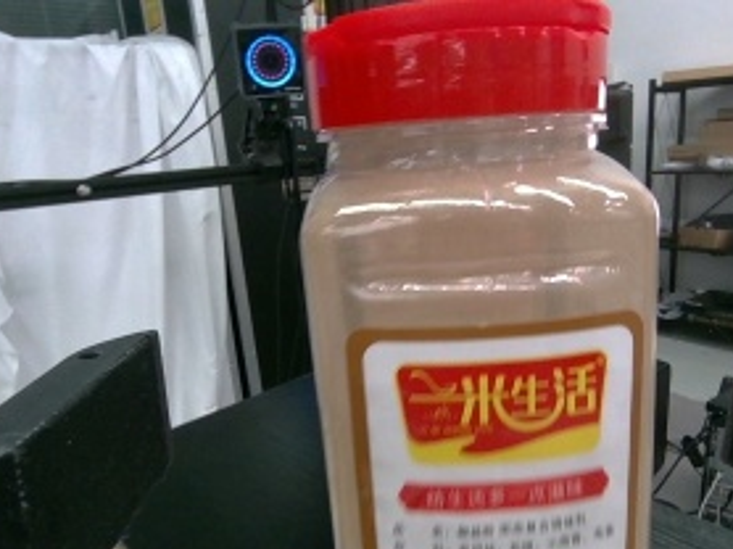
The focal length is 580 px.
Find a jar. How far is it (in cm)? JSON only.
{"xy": [481, 230], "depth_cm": 10.1}
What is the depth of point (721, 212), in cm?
278.4
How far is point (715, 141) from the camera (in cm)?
262.5
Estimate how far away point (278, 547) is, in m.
0.280
